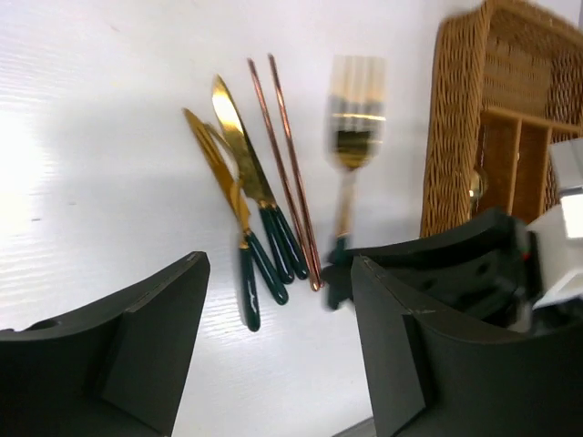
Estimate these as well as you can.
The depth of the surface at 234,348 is 33.4 cm.
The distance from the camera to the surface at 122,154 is 26.1 cm.
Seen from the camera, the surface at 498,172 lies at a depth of 45.9 cm.
